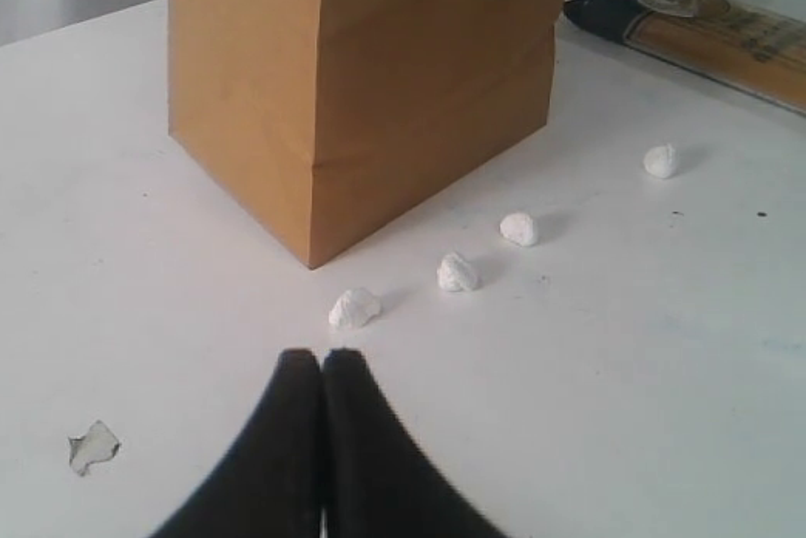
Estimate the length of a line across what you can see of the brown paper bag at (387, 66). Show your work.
Physical span ≈ 23.3 cm
Edges: (170, 66), (552, 66)
Span in the image = 552 − 170 = 382 px
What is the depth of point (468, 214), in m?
0.431
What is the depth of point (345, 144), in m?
0.360
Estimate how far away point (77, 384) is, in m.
0.347
